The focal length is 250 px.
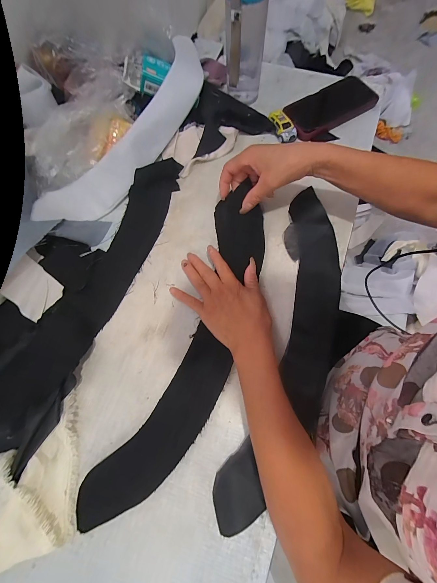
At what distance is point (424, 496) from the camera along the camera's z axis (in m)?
0.163

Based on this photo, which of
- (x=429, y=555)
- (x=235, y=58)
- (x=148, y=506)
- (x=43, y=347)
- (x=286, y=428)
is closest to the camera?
(x=429, y=555)

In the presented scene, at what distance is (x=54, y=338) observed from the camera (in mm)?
332

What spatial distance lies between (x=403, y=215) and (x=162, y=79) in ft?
1.456

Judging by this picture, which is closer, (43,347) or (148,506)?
(148,506)

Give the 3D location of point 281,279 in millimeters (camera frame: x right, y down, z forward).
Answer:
(92, -17, 367)

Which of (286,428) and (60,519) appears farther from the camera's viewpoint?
(60,519)

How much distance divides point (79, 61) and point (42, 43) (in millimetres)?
52

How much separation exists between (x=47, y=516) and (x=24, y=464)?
66 mm

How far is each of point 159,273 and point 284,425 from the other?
261mm

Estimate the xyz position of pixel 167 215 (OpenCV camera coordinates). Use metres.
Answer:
(-0.084, -0.126, 0.414)

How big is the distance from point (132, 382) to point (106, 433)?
0.068 meters

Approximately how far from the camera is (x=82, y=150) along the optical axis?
0.403 m

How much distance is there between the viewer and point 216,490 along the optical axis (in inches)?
11.50

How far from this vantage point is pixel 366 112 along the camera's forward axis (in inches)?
18.02

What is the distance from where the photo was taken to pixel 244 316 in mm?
306

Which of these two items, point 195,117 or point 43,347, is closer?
point 43,347

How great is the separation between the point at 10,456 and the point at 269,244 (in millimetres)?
431

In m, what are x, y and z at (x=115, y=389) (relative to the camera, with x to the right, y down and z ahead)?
(-0.138, 0.131, 0.335)

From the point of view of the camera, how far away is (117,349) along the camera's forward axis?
349 millimetres

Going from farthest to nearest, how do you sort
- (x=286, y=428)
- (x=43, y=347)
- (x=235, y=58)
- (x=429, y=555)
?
(x=235, y=58)
(x=43, y=347)
(x=286, y=428)
(x=429, y=555)

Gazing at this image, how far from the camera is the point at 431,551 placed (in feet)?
0.484

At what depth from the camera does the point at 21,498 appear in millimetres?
280
